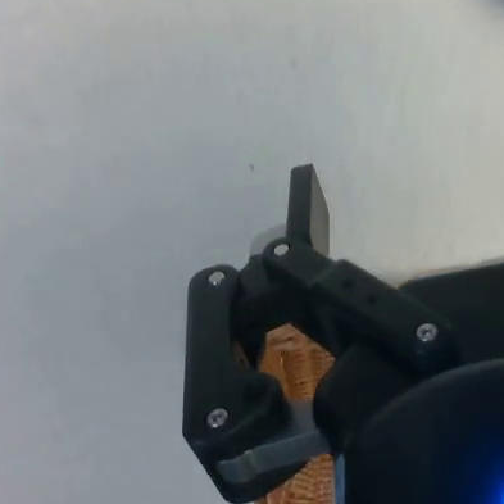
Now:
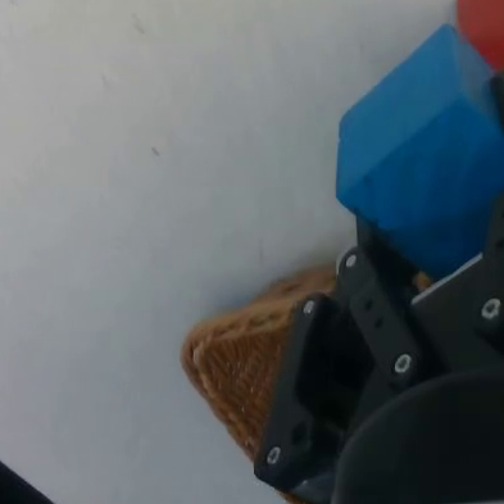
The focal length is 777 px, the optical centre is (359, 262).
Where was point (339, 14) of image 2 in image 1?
[462, 100]
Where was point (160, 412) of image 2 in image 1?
[124, 403]
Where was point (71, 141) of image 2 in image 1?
[175, 141]
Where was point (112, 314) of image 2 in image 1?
[126, 303]
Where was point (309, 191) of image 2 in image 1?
[369, 231]
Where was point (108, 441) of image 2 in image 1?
[50, 426]
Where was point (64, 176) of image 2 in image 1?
[151, 169]
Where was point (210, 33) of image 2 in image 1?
[352, 86]
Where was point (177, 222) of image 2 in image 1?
[238, 232]
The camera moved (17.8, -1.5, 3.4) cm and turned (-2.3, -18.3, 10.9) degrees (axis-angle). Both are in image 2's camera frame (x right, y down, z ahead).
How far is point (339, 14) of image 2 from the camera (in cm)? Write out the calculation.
Match in image 1: (462, 100)
Lens distortion: small
Without the rotation = (462, 100) rotated by (2.3, 18.3, -10.9) degrees = (695, 6)
Disparity in x = 695 − 339 = 356 px
Pixels from centre = 695 − 359 = 336 px
Depth = (focal length × move right − pixels from centre × move ahead) / disparity = (777 × 17.8 − 336 × 3.4) / 356 = (13830.6 − 1142.4) / 356 = 12688.2 / 356 = 35.6 cm
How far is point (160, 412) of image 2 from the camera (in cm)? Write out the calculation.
Match in image 1: (124, 403)
Lens distortion: small
Without the rotation = (124, 403) rotated by (2.3, 18.3, -10.9) degrees = (405, 383)
Disparity in x = 405 − 160 = 245 px
Pixels from centre = 405 − 359 = 46 px
Depth = (focal length × move right − pixels from centre × move ahead) / disparity = (777 × 17.8 − 46 × 3.4) / 245 = (13830.6 − 156.4) / 245 = 13674.2 / 245 = 55.8 cm
